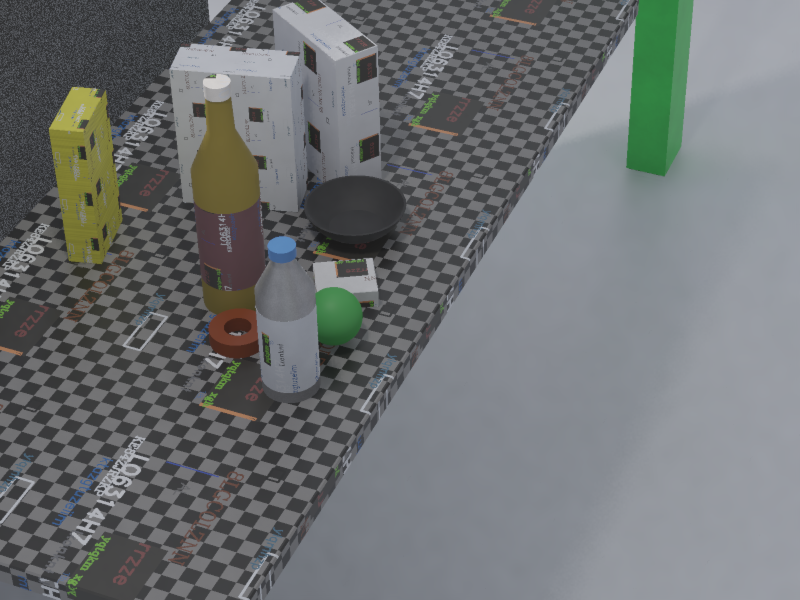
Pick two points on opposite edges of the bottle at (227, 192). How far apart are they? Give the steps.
True span ≈ 7.5 cm
Edge pixels: (193, 196), (259, 190)
Span in pixels = √((259 - 193)² + (196 - 190)²) = 66 px
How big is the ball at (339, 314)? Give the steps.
True span ≈ 6.3 cm
Edge pixels: (338, 287), (341, 343)
Span in pixels = √((341 - 338)² + (343 - 287)²) = 56 px
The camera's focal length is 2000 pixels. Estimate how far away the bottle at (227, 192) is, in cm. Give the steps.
Depth = focal length · true span / span in pixels = 2000 · 7.5 / 66 = 227.3 cm
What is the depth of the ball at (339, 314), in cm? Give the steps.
Depth = focal length · true span / span in pixels = 2000 · 6.3 / 56 = 225.0 cm
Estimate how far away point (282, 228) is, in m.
2.472
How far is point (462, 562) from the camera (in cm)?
295.8
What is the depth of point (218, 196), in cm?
222.9
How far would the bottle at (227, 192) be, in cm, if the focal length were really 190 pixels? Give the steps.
Depth = focal length · true span / span in pixels = 190 · 7.5 / 66 = 21.6 cm
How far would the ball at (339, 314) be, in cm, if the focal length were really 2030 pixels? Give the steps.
Depth = focal length · true span / span in pixels = 2030 · 6.3 / 56 = 228.4 cm
